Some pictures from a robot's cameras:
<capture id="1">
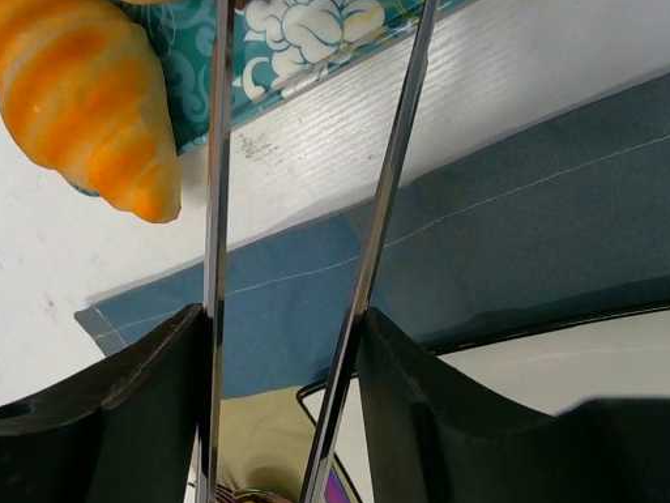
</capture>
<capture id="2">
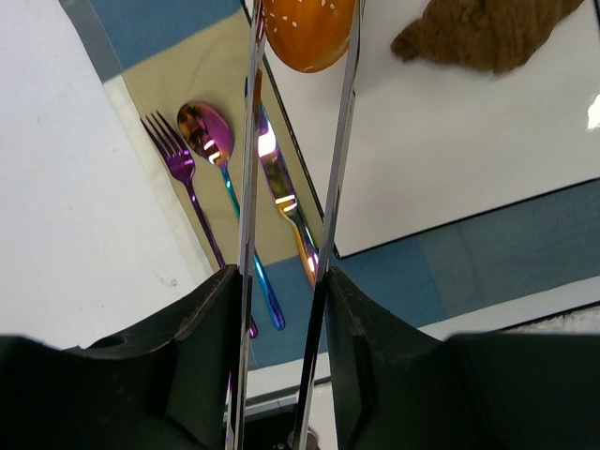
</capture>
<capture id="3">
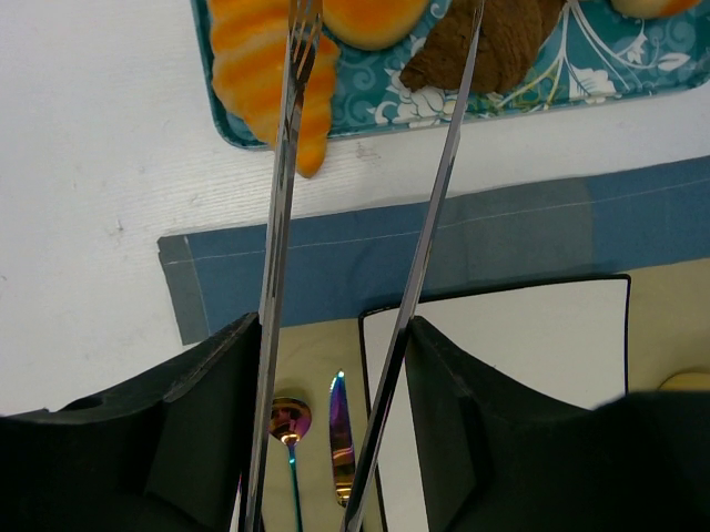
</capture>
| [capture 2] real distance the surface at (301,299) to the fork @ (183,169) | 15.3 centimeters. |
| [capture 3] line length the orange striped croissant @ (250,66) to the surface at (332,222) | 12.0 centimeters. |
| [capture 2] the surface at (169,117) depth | 30.2 centimeters. |
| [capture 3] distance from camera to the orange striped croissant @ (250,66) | 26.1 centimeters. |
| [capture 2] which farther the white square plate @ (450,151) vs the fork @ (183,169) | The fork. |
